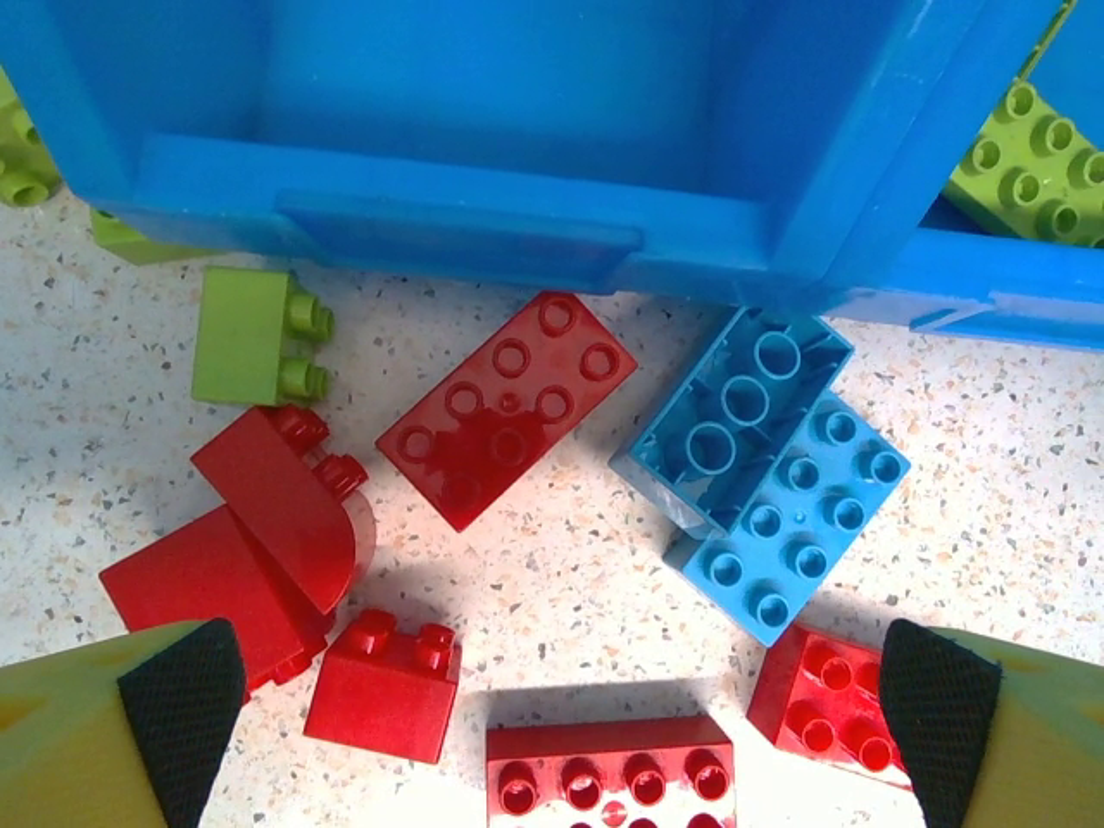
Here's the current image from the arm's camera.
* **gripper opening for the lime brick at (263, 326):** 3.2 centimeters
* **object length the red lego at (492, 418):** 6.3 centimeters
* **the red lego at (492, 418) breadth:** 3.1 centimeters
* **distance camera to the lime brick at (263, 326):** 15.5 centimeters
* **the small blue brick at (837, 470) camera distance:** 17.8 centimeters
